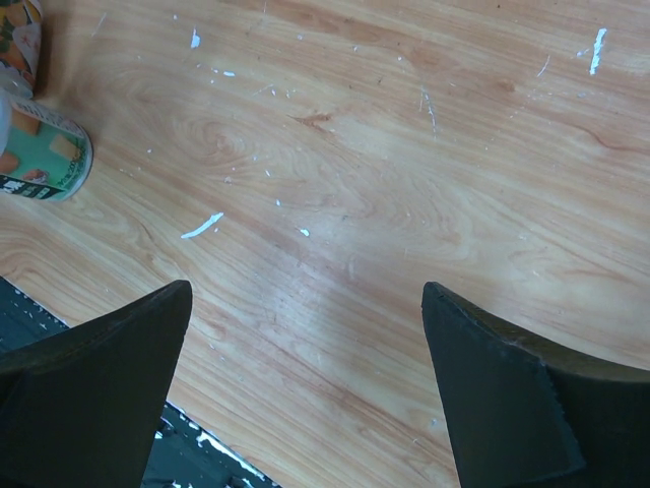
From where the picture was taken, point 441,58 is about 23.1 cm away.
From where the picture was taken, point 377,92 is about 23.9 cm away.
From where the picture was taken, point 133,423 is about 10.7 cm away.
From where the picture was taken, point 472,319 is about 10.3 cm away.
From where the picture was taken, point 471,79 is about 22.4 cm away.
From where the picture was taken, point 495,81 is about 22.1 cm away.
